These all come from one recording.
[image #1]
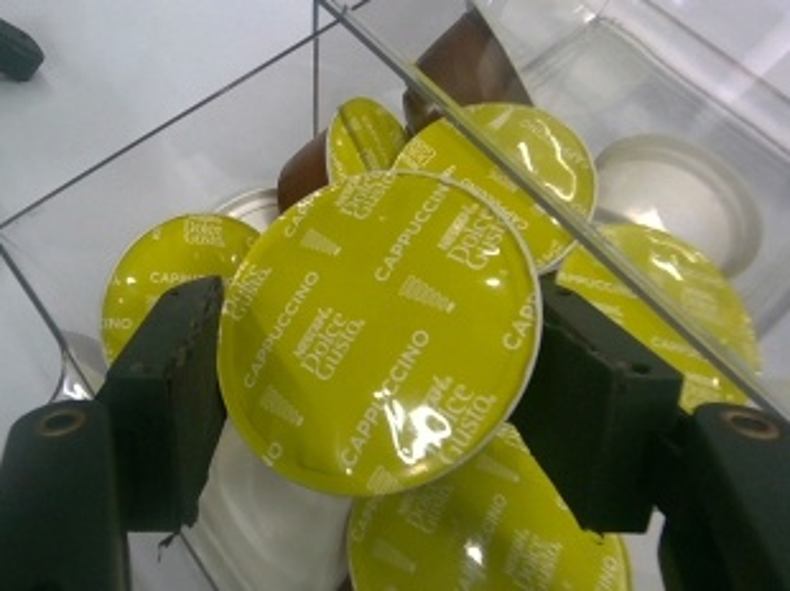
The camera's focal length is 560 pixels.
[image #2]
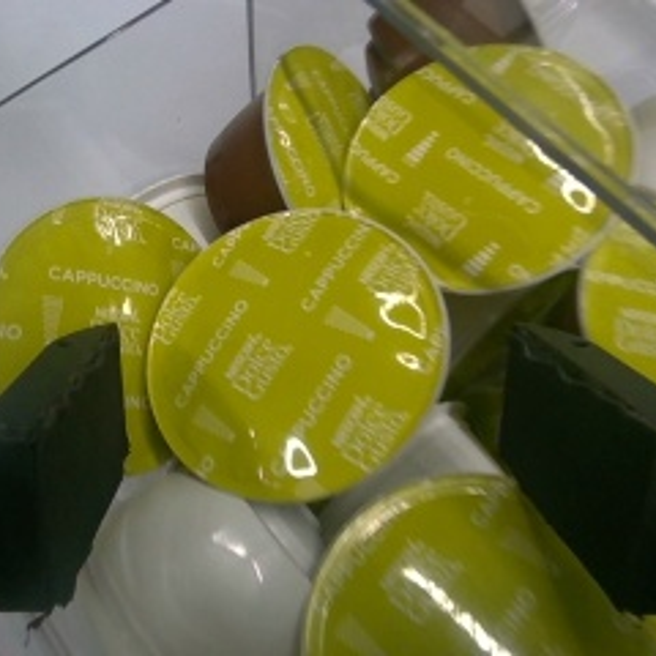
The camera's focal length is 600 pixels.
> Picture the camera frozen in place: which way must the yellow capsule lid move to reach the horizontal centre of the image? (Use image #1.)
right
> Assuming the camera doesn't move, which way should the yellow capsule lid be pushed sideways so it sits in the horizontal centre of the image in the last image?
left
